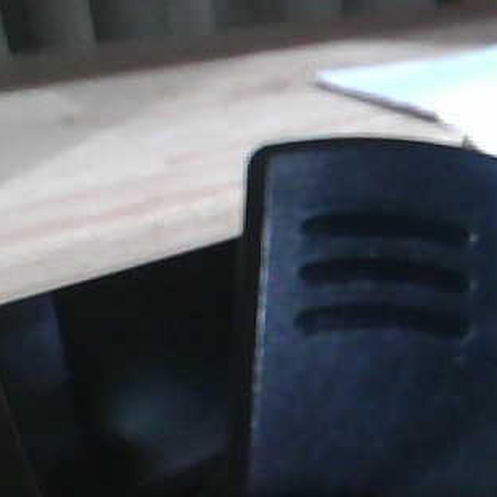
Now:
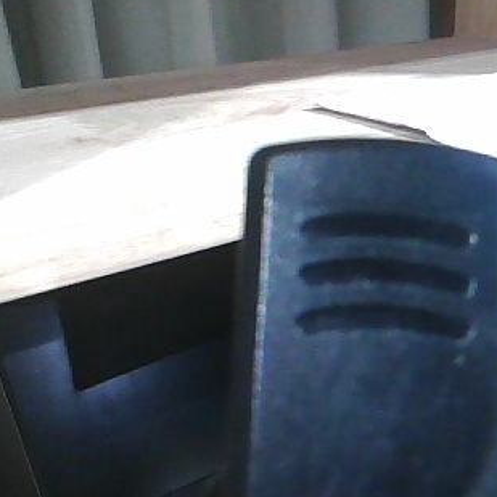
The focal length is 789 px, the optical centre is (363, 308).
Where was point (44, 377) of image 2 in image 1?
[34, 359]
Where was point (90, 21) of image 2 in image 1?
out of view
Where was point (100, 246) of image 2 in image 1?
[90, 247]
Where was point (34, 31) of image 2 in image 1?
out of view
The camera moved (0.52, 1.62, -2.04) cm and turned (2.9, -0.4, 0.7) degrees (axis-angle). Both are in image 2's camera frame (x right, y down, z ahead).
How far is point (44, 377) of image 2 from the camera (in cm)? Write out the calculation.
In image 1: (34, 359)
Lens distortion: small
Corrected for the turn = (34, 359) rotated by (-2.9, 0.4, -0.7) degrees = (40, 403)
Parallax in y = 403 - 377 = 26 px
Pixels from centre = 403 - 308 = 95 px
Depth = (focal length · move down - pixels from centre · move ahead) / parallax = (789 · 1.62 - 95 · (-2.04)) / 26 = (1278.18 - (-193.8)) / 26 = 1471.98 / 26 = 56.6 cm
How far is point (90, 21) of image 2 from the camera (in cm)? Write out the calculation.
In image 1: out of view, so can't triangulate
Depth by eye ≈ 61.4 cm
